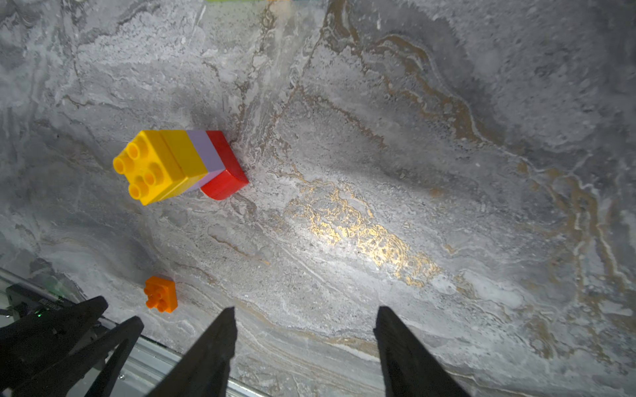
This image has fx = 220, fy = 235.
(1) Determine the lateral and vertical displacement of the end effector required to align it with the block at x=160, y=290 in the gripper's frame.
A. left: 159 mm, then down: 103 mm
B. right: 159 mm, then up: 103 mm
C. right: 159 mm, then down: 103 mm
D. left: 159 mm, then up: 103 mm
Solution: A.
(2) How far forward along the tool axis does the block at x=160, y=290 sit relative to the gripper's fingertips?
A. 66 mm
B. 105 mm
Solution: B.
